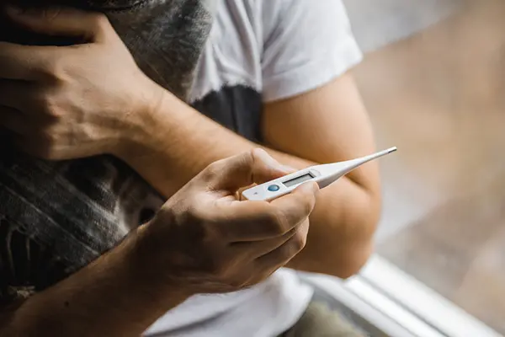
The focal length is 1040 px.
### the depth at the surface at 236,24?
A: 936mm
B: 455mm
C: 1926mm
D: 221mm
A

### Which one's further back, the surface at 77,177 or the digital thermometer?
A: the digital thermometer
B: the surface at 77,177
B

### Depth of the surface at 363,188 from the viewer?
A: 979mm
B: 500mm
A

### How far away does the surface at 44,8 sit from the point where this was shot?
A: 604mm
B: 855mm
B

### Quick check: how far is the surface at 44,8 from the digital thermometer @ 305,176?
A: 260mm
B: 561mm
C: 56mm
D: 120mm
A

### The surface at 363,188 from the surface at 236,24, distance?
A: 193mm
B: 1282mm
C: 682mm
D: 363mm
A

